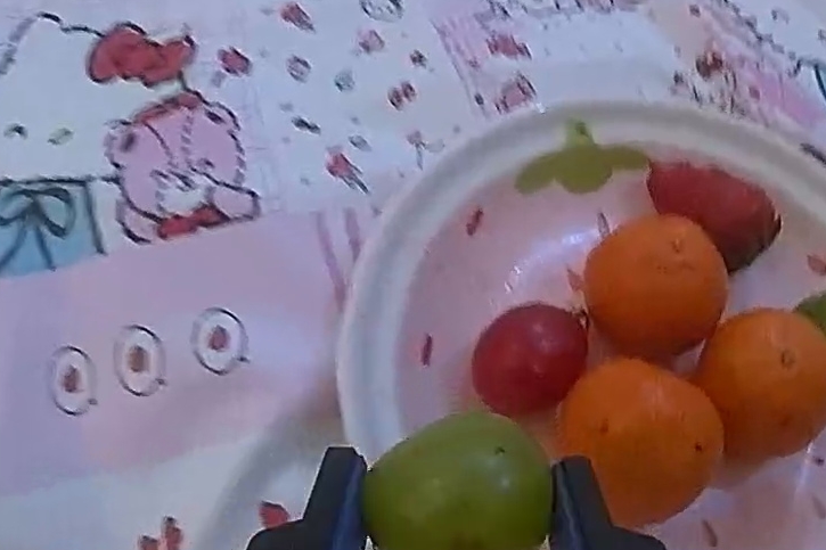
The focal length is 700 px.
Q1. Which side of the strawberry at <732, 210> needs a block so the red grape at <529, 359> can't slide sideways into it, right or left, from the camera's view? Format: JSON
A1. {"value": "left"}

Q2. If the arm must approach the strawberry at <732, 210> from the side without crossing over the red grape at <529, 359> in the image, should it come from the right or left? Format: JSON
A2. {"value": "right"}

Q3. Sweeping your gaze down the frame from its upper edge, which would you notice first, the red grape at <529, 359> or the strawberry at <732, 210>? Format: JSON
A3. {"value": "the strawberry"}

